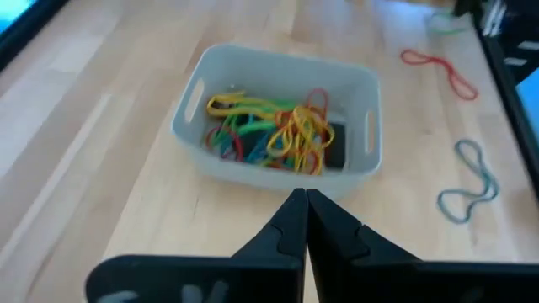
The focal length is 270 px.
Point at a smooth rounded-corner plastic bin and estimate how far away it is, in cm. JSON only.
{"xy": [275, 76], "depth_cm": 32.8}
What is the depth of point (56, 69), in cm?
37.9
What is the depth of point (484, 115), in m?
0.39
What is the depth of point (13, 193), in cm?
28.6
